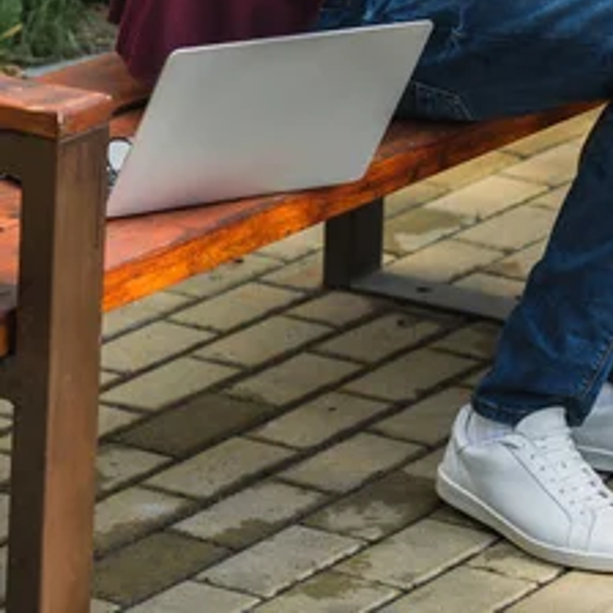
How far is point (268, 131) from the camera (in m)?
4.892
